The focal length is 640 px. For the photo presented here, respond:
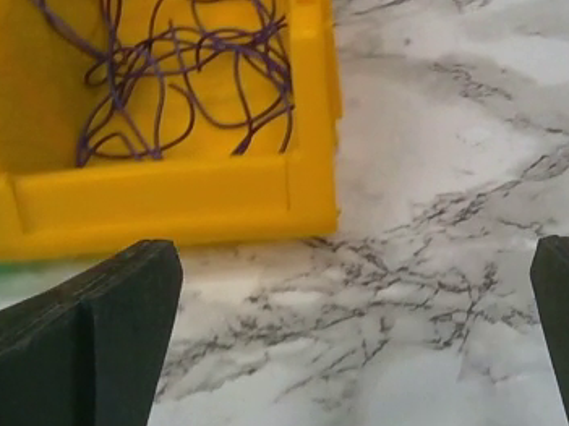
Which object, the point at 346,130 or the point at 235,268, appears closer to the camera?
the point at 235,268

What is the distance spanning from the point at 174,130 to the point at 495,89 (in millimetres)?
140

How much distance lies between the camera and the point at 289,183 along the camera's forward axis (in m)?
0.209

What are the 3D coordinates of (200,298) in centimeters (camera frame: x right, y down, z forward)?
(-3.0, 3.1, 24.0)

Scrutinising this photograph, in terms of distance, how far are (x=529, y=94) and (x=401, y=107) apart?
56mm

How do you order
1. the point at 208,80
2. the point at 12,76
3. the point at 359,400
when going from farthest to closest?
the point at 208,80 > the point at 12,76 > the point at 359,400

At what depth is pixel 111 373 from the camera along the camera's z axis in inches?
4.75

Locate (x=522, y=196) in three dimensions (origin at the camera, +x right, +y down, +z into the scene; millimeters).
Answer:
(92, -6, 236)

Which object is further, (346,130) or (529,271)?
(346,130)

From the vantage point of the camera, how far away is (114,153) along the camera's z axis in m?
0.278

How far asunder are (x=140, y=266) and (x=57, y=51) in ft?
0.541

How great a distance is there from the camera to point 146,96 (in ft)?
0.958

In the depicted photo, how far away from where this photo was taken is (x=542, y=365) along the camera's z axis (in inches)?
7.95

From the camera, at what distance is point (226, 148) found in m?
0.270

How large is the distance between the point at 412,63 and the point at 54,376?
22.5 centimetres

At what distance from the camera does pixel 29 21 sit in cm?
24.7

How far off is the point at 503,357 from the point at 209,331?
0.101 metres

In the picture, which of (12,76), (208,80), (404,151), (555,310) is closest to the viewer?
(555,310)

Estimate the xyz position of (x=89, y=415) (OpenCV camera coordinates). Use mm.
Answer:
(-32, 33, 113)

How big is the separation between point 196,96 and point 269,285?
9.9 cm

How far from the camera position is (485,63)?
0.905ft

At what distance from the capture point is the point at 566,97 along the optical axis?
0.257 m

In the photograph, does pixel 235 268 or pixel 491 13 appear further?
pixel 491 13
